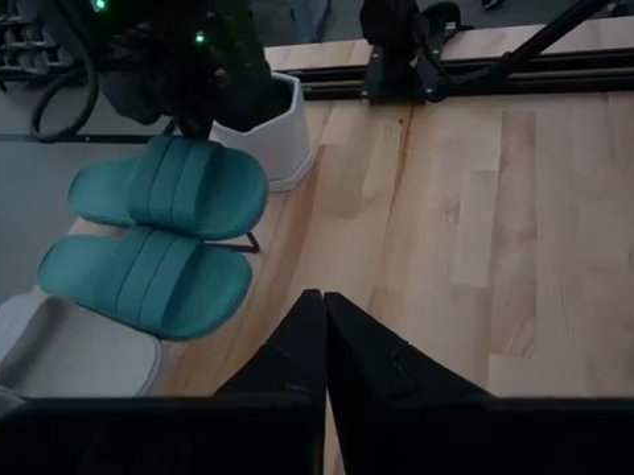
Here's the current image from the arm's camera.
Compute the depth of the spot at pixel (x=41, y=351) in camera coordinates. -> 38.0 centimeters.
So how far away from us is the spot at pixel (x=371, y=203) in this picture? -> 64.5 centimeters.
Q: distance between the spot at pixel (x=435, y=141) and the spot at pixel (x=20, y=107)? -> 316.6 centimeters.
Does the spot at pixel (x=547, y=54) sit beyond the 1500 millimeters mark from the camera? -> No.
